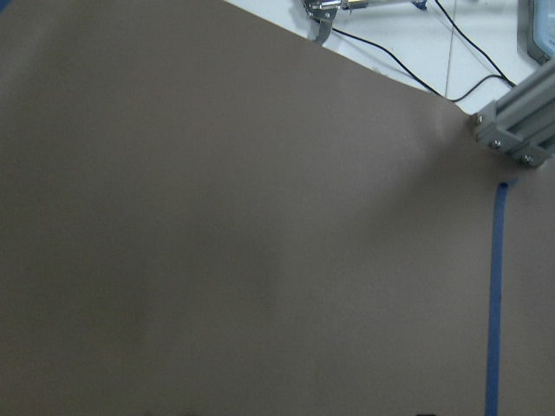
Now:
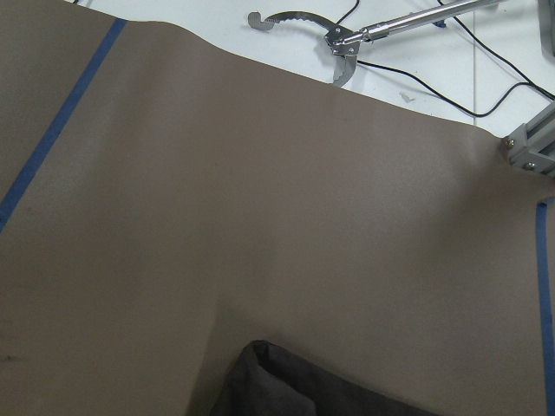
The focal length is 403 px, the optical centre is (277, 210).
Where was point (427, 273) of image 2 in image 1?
[379, 239]
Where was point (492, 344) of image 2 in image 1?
[438, 319]
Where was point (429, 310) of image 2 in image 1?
[377, 278]
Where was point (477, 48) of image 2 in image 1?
[455, 36]
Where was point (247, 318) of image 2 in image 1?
[175, 266]
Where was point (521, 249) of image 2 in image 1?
[478, 226]
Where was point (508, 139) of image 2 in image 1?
[477, 115]
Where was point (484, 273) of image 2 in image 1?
[438, 246]
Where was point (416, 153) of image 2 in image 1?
[381, 117]
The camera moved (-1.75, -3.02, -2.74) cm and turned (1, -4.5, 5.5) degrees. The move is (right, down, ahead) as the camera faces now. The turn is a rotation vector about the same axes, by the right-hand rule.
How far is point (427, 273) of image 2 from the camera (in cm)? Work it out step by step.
In image 1: (379, 239)
Lens distortion: small
Corrected for the turn = (379, 239) rotated by (-1, 4.5, -5.5) degrees = (416, 235)
Parallax in y = 235 − 273 = -38 px
Pixels from centre = 235 − 210 = 25 px
Depth = (focal length × move down − pixels from centre × move ahead) ÷ parallax = (403 × (-3.02) − 25 × (-2.74)) ÷ (-38) = (-1217.06 − (-68.5)) ÷ (-38) = -1148.56 ÷ (-38) = 30.2 cm
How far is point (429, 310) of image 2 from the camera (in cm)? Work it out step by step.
In image 1: (377, 278)
Lens distortion: small
Corrected for the turn = (377, 278) rotated by (-1, 4.5, -5.5) degrees = (418, 275)
Parallax in y = 275 − 310 = -35 px
Pixels from centre = 275 − 210 = 65 px
Depth = (focal length × move down − pixels from centre × move ahead) ÷ parallax = (403 × (-3.02) − 65 × (-2.74)) ÷ (-35) = (-1217.06 − (-178.1)) ÷ (-35) = -1038.96 ÷ (-35) = 29.7 cm
